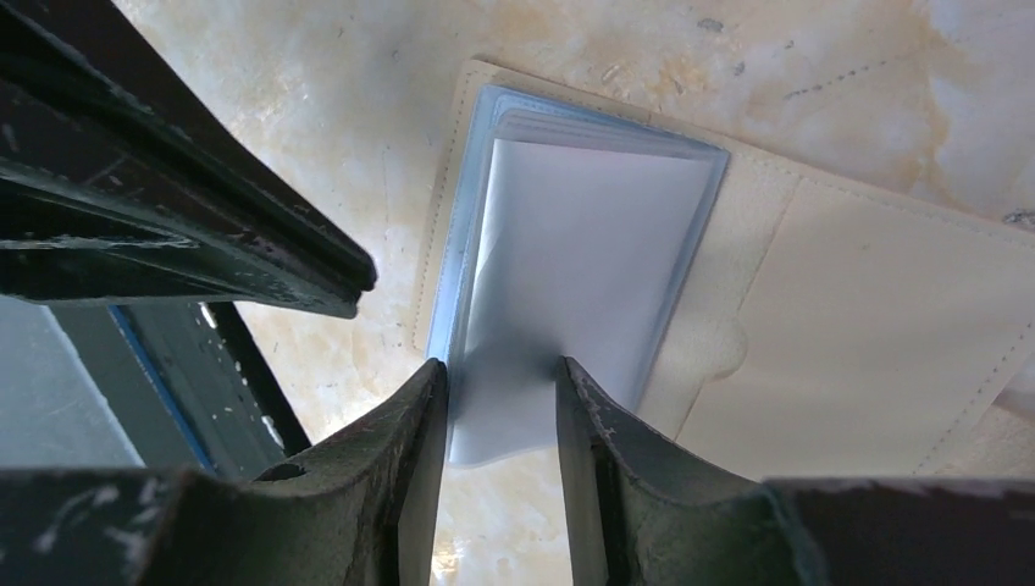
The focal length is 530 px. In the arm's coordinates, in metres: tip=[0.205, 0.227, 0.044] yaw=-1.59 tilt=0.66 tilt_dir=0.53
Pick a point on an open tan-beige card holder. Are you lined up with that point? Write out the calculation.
Open tan-beige card holder: pixel (854, 342)
Spot straight below the gripper: (503, 369)
Offset right in the image ≈ 0.091 m
Offset up in the image ≈ 0.011 m
Image right, in the arm's axes = (cos(yaw), sin(yaw)) = (cos(-1.59), sin(-1.59)) = (-0.019, -1.000)
Image up, in the arm's axes = (-sin(yaw), cos(yaw)) = (1.000, -0.019)
Move = offset right × image right + offset up × image up = 0.091 × (-0.019, -1.000) + 0.011 × (1.000, -0.019) = (0.009, -0.091) m
New position = tip + move = (0.205, 0.227) + (0.009, -0.091) = (0.214, 0.136) m
Distance to move = √(0.009² + (-0.091)²) = 0.091 m
Lined up (within 0.02 m)? 0.091 ≥ 0.02, so no
